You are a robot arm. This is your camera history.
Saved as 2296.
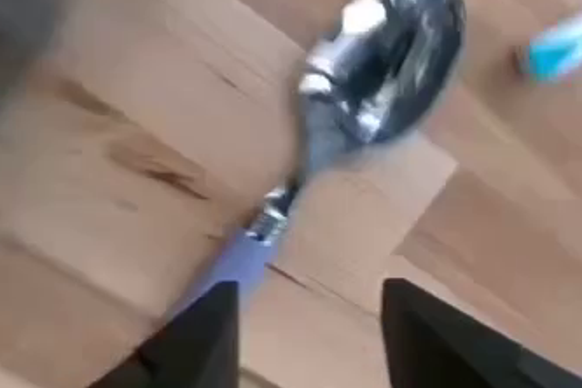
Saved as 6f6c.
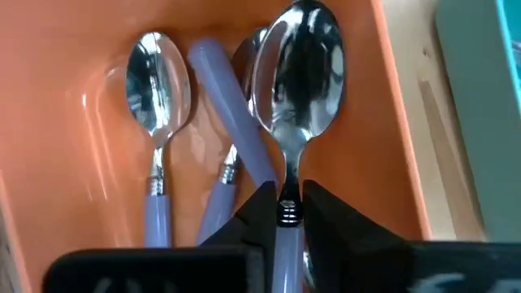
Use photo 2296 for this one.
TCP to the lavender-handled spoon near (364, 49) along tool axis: 0.07 meters.
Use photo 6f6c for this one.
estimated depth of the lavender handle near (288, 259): 0.11 meters.
